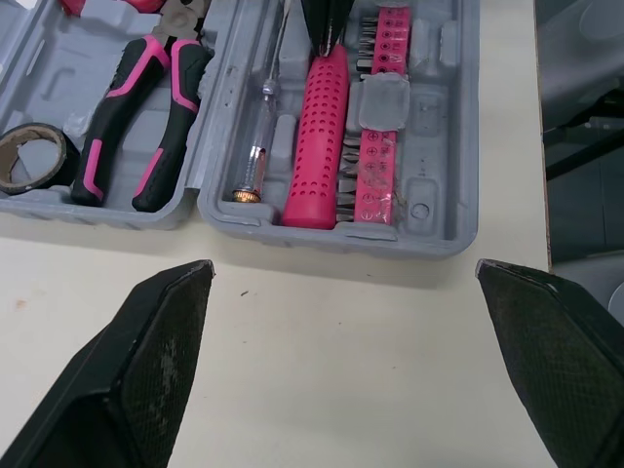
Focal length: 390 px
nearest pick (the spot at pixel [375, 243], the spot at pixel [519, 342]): the spot at pixel [519, 342]
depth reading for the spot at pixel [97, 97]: 21.3 cm
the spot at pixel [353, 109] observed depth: 18.5 cm
